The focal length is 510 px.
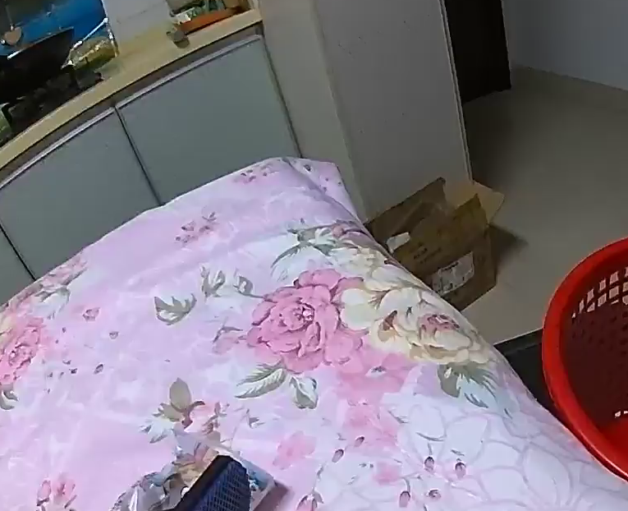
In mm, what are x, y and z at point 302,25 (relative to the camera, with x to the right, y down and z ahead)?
(-47, -466, 965)

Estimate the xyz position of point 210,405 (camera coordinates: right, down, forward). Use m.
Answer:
(-0.061, 0.081, 0.274)

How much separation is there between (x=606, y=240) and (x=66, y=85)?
1.540 meters

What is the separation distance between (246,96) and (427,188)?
498mm

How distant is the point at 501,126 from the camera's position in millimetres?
1944

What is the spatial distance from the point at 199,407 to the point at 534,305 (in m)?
1.035

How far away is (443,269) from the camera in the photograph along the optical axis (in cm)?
111.3

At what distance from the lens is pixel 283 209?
16.63 inches

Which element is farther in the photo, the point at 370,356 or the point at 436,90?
the point at 436,90

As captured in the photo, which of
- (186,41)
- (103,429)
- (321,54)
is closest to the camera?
(103,429)

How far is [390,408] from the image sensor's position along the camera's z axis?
22.5 centimetres

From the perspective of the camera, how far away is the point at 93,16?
1382 millimetres

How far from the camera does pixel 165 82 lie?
1.085 m

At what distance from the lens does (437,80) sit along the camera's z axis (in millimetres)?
1094

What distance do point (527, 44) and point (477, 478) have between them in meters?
2.431

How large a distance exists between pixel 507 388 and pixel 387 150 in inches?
37.49

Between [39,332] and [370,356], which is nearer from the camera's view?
[370,356]

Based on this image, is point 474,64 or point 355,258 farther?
point 474,64

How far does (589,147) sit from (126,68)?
5.051 ft

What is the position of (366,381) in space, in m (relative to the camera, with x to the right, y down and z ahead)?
(0.025, 0.062, 0.245)

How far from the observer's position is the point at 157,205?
1185 millimetres

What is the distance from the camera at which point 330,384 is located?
0.831 feet

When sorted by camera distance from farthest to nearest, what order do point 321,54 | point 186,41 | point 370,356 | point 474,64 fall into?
point 474,64, point 186,41, point 321,54, point 370,356
